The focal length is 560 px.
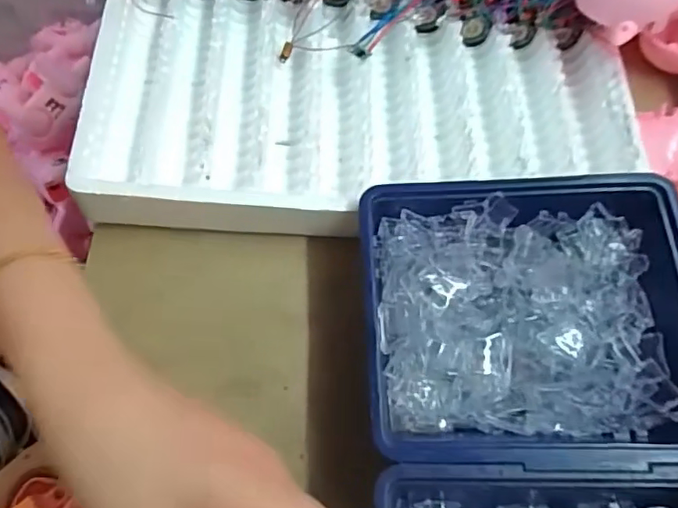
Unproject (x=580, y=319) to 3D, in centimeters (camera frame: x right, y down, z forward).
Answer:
(12.5, 3.4, 30.2)

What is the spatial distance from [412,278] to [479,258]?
3.9 cm

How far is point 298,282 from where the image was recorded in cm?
33.5

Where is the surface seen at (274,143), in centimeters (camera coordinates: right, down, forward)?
(-4.4, -7.4, 36.6)

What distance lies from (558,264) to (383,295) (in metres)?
0.10

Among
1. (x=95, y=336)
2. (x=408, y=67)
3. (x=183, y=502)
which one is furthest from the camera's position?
(x=408, y=67)

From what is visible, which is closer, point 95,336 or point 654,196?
point 95,336

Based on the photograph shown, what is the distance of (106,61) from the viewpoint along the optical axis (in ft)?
1.13

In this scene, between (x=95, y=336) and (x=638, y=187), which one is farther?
(x=638, y=187)

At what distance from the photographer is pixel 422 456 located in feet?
0.84

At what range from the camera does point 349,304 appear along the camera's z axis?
344 millimetres

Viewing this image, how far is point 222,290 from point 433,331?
0.408 feet

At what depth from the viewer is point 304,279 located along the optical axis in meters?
0.34

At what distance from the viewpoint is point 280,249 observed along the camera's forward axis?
1.132 feet

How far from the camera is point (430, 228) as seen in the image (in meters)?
0.32

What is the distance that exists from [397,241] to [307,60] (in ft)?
0.51

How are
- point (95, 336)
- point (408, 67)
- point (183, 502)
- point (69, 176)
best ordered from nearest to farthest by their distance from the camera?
point (183, 502), point (95, 336), point (69, 176), point (408, 67)

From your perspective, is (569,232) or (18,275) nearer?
(18,275)

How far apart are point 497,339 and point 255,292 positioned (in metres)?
0.14

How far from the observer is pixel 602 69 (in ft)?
1.28

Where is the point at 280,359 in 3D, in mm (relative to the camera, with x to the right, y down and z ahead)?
(-35, 61, 320)

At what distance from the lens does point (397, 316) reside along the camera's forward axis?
299mm

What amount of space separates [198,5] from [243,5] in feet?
0.11
